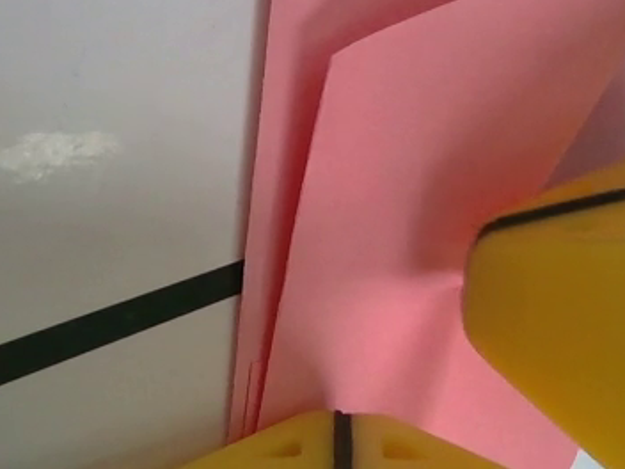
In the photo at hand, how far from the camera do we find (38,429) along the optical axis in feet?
0.243

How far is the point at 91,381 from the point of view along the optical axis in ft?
0.253

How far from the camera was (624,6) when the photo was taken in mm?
134

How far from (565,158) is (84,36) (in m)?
0.094

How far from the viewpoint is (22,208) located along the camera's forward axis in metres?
0.071

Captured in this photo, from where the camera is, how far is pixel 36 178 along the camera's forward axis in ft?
0.234

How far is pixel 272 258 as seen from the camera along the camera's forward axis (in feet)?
0.298

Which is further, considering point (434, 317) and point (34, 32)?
point (434, 317)

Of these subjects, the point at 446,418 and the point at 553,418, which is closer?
the point at 553,418

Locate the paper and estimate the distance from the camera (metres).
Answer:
(443, 119), 0.107 metres

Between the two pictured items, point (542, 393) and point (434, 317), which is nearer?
point (542, 393)

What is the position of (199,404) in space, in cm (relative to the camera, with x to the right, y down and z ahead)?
(-1.3, 2.0, 8.6)

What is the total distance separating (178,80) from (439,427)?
69 millimetres

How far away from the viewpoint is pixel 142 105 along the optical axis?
0.255ft

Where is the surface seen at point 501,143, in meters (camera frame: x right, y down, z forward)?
(0.032, -0.015, 0.116)

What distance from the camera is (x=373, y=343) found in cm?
10.3

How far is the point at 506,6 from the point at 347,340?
2.42 inches
